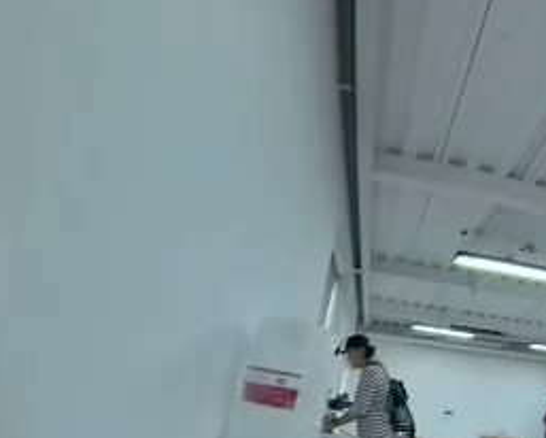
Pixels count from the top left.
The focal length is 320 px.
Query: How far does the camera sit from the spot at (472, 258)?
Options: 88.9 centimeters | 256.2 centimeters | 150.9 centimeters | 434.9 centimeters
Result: 256.2 centimeters
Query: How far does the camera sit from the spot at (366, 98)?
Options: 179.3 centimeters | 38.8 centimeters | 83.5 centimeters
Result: 179.3 centimeters
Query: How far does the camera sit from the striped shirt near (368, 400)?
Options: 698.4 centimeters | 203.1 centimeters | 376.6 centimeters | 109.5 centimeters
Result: 203.1 centimeters
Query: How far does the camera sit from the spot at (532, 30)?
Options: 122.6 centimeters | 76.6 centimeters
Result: 122.6 centimeters
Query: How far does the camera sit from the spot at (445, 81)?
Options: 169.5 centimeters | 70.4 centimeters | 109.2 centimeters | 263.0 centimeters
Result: 169.5 centimeters
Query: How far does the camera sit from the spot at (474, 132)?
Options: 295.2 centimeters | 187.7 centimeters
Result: 187.7 centimeters
